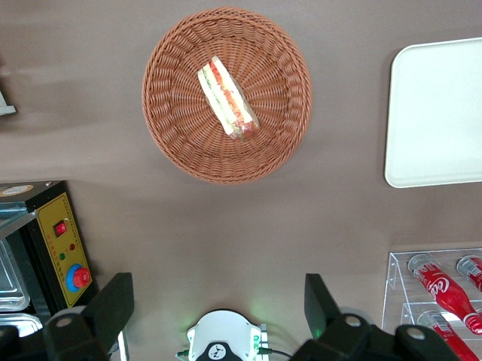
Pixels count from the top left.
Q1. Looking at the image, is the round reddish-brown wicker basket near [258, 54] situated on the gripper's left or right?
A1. Right, as far as I can tell.

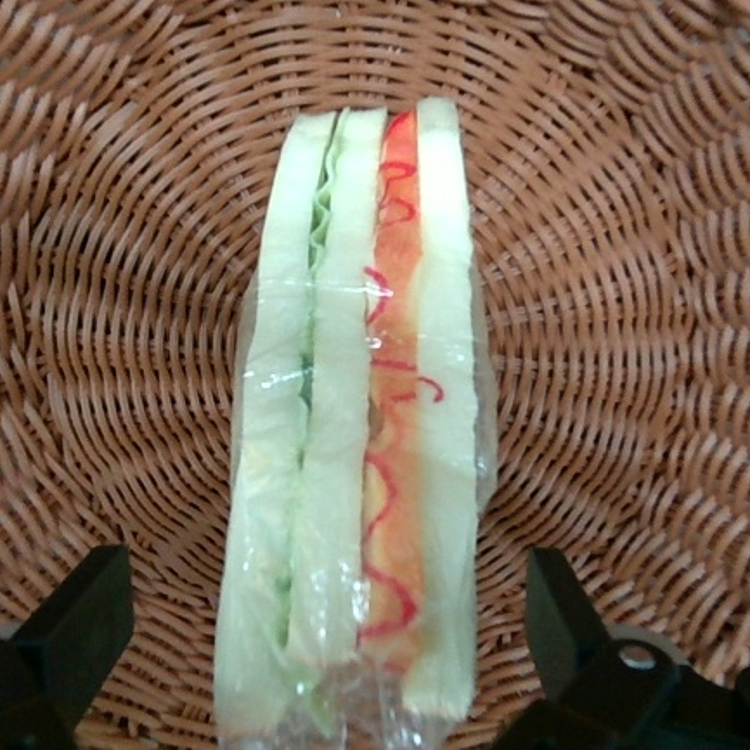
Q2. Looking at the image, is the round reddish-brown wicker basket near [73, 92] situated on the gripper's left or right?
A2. Left, as far as I can tell.

